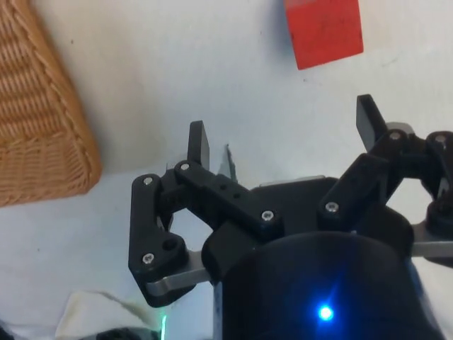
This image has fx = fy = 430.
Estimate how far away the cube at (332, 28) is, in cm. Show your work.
Physical size ≈ 5.0 cm
Edges: (290, 35), (361, 25)
Apparent size = √((361 - 290)² + (35 - 25)²) = 72 px
Depth = focal length · physical size / apparent size = 430 · 5.0 / 72 = 29.9 cm
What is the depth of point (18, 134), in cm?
41.9
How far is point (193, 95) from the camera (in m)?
0.401
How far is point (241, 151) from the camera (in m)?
0.441
